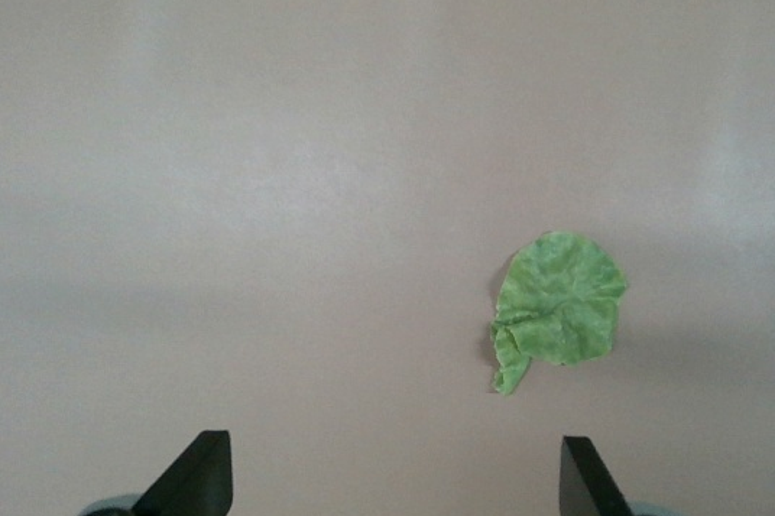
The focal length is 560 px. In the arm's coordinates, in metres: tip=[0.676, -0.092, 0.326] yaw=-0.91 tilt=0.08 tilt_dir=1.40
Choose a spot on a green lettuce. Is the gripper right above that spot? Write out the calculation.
Green lettuce: at (564, 285)
Where the gripper would land: (441, 310)
Gap right in the picture ≈ 0.107 m
Gap up in the picture ≈ 0.021 m
Picture right, in the arm's axes = (cos(yaw), sin(yaw)) = (cos(-0.91), sin(-0.91)) = (0.614, -0.790)
Picture up, in the arm's axes = (-sin(yaw), cos(yaw)) = (0.790, 0.614)
Move = gap right × picture right + gap up × picture up = 0.107 × (0.614, -0.790) + 0.021 × (0.790, 0.614) = (0.082, -0.072) m
New position = tip + move = (0.676, -0.092) + (0.082, -0.072) = (0.758, -0.164) m
Length of the move = √(0.082² + (-0.072)²) = 0.109 m
Lined up (within 0.02 m)? 0.109 ≥ 0.02, so no
